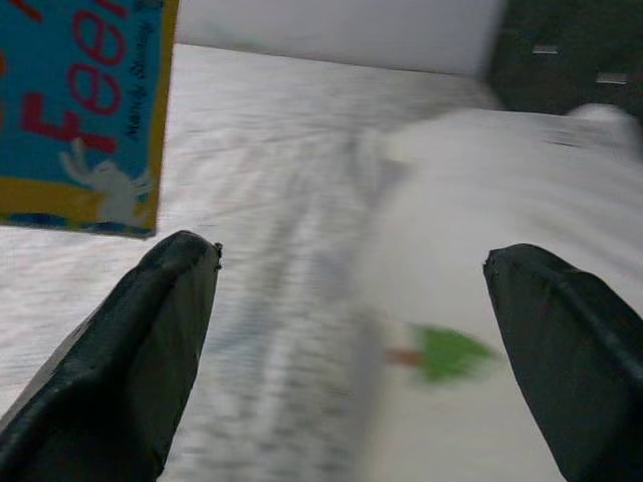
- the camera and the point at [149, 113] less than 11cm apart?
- no
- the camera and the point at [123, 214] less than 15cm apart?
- no
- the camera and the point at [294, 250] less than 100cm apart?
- yes
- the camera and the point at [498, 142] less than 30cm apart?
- no
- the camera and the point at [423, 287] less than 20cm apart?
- no
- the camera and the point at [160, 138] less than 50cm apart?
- yes
